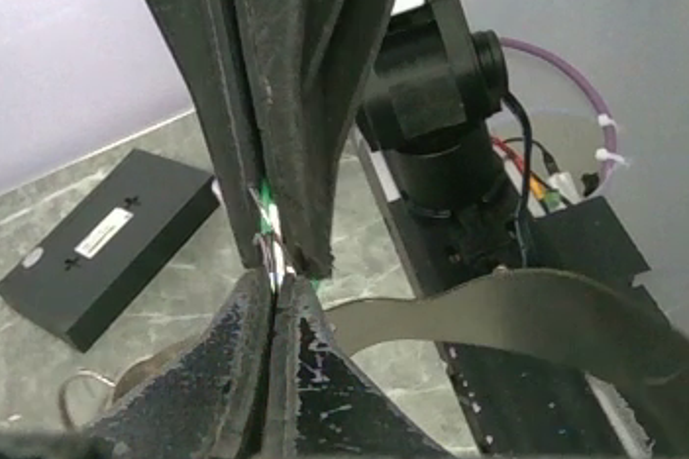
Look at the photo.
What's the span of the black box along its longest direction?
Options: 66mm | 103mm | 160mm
160mm
